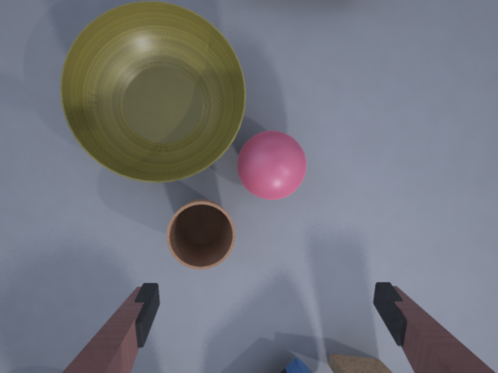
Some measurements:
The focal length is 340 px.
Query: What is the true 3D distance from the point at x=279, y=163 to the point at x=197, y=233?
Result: Around 11.9 cm
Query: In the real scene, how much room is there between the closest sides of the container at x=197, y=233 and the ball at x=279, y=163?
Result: Around 2.9 cm
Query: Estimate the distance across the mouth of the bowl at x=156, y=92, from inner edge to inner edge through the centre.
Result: Around 15.3 cm
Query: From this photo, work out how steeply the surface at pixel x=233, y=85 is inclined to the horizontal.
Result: Around 60 degrees
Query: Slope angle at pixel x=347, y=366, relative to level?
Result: Around 90 degrees
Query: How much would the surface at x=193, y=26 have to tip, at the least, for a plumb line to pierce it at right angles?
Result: Around 69 degrees
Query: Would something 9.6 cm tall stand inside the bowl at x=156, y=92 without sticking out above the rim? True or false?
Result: False
